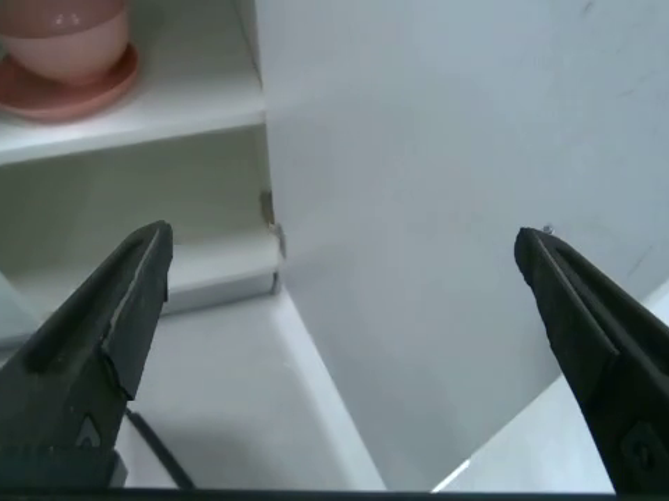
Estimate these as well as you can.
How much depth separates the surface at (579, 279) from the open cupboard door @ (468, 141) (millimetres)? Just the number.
122
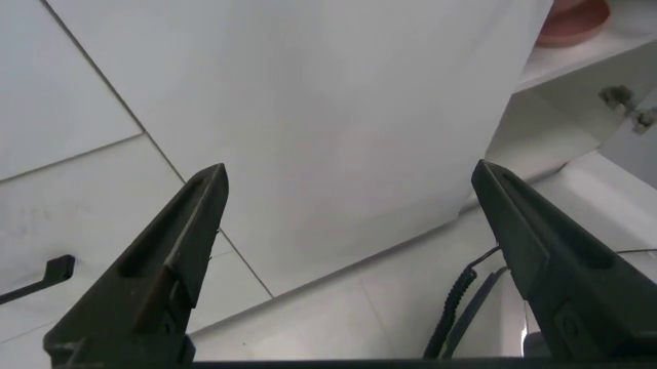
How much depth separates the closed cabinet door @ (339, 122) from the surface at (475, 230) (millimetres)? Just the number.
424
